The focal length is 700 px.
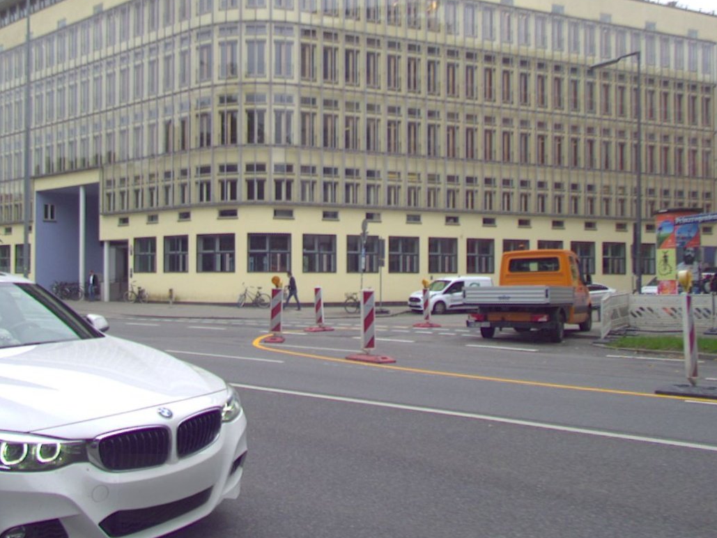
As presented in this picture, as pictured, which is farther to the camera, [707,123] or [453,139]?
[707,123]

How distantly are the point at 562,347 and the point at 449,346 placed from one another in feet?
8.68

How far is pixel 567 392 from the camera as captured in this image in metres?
9.44

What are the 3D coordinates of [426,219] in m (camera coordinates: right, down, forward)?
(3.55, -2.58, 38.51)

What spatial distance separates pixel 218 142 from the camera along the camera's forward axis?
34382 mm

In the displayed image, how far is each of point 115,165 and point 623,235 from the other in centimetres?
3097

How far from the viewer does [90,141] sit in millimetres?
39632

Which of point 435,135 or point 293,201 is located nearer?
point 293,201

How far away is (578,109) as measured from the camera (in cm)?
4377

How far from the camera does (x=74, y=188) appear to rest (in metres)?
40.5

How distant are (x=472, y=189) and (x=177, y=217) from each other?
16423mm

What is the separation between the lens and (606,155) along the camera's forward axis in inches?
1780

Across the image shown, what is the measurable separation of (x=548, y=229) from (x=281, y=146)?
17204 millimetres

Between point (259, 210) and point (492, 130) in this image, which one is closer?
point (259, 210)

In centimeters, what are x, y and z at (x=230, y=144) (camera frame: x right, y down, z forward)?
(-639, -604, 3424)

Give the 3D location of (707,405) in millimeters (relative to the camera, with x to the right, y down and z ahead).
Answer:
(3832, 1477, 8423)

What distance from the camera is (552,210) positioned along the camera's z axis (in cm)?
4251

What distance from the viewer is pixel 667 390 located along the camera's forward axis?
31.2 feet

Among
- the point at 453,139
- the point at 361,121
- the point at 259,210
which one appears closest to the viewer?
the point at 259,210

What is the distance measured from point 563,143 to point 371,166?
13139 millimetres

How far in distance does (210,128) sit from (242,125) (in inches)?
65.5

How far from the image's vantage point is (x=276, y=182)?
34.4 metres

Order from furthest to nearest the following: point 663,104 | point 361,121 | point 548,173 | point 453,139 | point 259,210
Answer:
1. point 663,104
2. point 548,173
3. point 453,139
4. point 361,121
5. point 259,210
